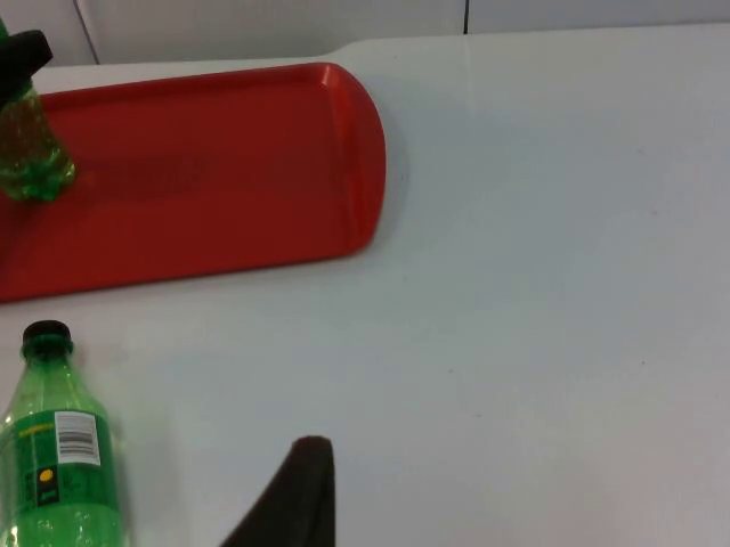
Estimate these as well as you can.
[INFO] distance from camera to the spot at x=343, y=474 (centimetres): 42
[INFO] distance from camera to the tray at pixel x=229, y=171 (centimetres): 60
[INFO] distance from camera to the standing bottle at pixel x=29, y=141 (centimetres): 55
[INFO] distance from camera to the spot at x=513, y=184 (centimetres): 57
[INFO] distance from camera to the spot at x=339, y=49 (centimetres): 73
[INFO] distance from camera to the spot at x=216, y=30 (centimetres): 73
